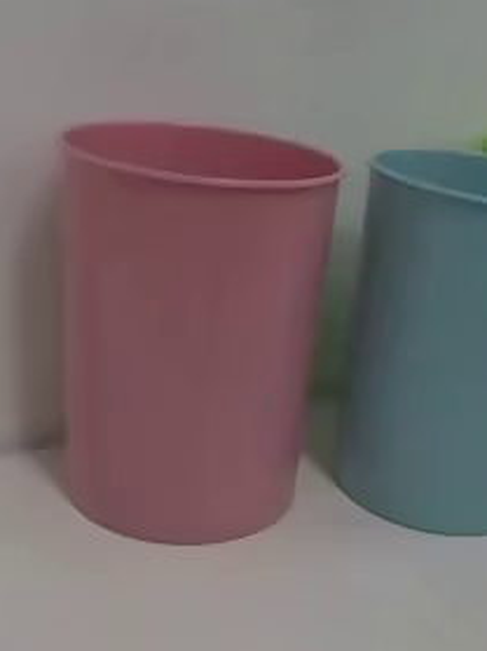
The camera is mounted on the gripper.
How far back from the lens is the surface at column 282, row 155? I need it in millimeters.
About 606 mm
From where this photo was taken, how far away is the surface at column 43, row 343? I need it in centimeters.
About 63.5 cm
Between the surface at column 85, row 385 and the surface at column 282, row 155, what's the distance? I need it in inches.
About 7.6 in
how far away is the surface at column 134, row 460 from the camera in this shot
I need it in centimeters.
About 54.2 cm
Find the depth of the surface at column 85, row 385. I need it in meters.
About 0.548 m
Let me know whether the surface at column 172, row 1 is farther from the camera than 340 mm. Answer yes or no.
Yes
